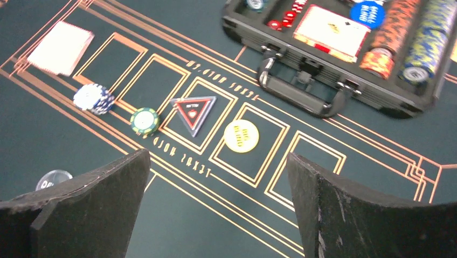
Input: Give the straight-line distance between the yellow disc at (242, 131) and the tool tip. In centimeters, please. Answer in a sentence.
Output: The yellow disc at (242, 131) lies roughly 19.9 cm from the fingertips.
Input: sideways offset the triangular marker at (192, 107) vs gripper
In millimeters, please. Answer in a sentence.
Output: The lateral offset of the triangular marker at (192, 107) from the gripper fingertips is 46 mm to the left.
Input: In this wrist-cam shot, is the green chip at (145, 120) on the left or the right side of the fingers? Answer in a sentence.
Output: With respect to the fingers, the green chip at (145, 120) is located on the left.
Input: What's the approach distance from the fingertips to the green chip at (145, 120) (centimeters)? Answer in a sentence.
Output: The green chip at (145, 120) lies ahead of the gripper tips, along the gripper axis, by 14.2 cm.
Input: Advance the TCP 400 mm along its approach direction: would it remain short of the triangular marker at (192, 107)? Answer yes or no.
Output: No
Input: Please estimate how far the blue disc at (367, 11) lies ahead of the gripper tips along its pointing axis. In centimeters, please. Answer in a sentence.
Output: The blue disc at (367, 11) lies ahead of the gripper tips, along the gripper axis, by 27.7 cm.
